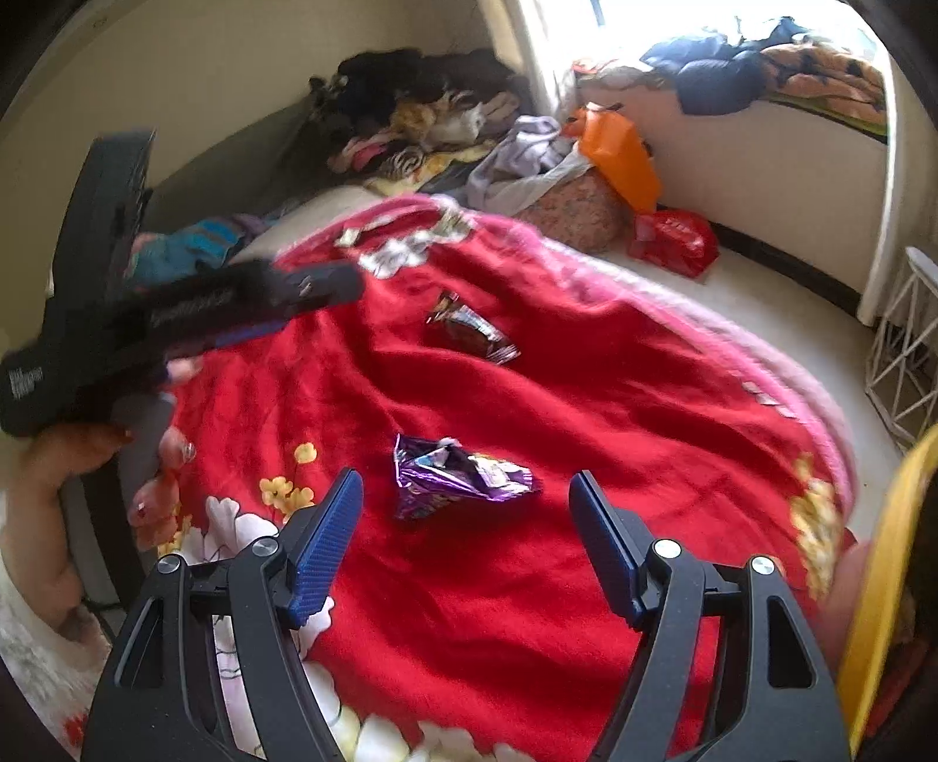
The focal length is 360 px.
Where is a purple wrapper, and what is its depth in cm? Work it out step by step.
Location: (457, 473)
Endpoints: (395, 477), (530, 470)
Span in pixels = √((530 − 395)² + (477 − 470)²) = 135 px
True span ≈ 6.3 cm
Depth = focal length × true span ÷ span in pixels = 360 × 6.3 ÷ 135 = 16.8 cm
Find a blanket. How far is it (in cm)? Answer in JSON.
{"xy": [616, 422], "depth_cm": 18.6}
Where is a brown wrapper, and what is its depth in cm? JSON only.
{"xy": [470, 328], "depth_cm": 24.0}
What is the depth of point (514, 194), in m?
1.17
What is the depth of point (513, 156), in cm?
112.7
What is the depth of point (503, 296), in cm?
25.9
